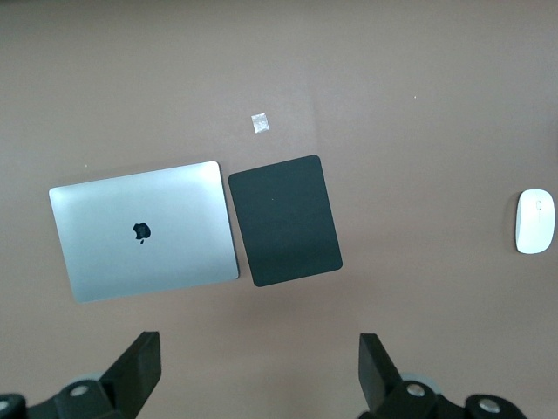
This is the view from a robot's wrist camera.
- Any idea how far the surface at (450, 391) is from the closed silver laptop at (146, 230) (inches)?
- I get 24.9 in.
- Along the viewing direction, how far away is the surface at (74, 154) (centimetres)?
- Roughly 58.6 cm from the viewpoint.
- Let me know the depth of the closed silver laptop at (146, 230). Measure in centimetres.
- The depth is 58.9 cm.
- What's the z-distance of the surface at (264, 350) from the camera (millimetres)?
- Looks like 623 mm.
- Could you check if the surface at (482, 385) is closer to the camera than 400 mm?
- No
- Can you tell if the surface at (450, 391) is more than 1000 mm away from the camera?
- No
